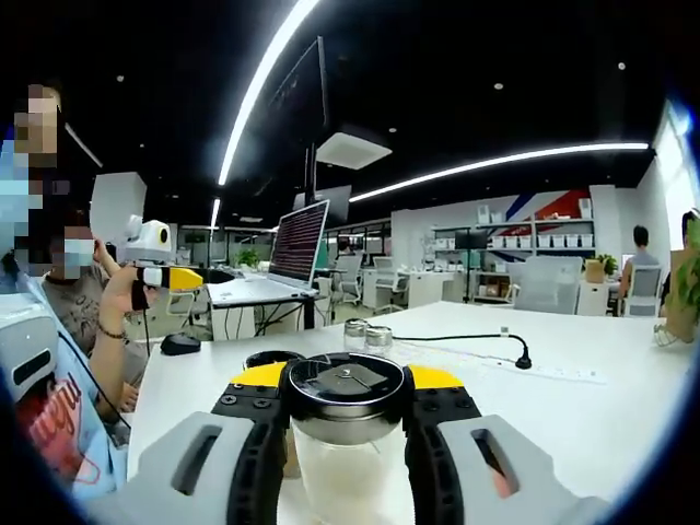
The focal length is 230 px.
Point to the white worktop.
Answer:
(569, 416)

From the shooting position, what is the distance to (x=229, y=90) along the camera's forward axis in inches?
66.18

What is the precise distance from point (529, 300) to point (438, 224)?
4133 millimetres

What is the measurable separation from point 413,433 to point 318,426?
0.120 ft

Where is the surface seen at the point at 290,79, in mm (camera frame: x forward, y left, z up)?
(562, 186, 595)

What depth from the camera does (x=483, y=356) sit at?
0.406 meters

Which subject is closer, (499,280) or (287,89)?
(287,89)

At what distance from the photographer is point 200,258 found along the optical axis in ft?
14.914

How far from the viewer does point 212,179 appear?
12.550 feet

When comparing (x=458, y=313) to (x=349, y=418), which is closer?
(x=349, y=418)

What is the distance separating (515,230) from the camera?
384.6 cm

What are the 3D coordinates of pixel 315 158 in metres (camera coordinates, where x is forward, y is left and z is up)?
(0.746, 0.111, 0.363)

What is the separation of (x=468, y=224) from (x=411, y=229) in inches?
52.83

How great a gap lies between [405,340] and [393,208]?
5096 millimetres

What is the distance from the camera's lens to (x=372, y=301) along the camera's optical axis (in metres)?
3.933

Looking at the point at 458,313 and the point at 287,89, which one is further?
the point at 458,313

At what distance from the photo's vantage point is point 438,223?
4.942 metres

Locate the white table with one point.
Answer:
(613,405)

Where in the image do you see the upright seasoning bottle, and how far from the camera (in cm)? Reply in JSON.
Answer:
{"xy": [346, 432], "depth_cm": 7.2}

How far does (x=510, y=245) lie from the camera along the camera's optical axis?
385.2cm
